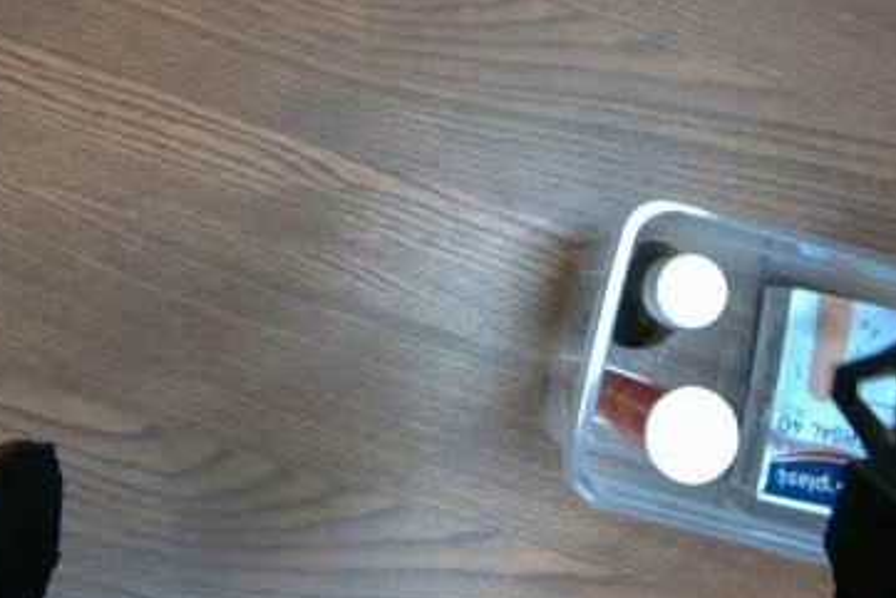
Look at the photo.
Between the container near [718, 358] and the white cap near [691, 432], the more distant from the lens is the container.
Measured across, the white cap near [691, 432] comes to 3.4 centimeters.
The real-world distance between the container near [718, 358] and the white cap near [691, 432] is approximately 15.9 centimeters.
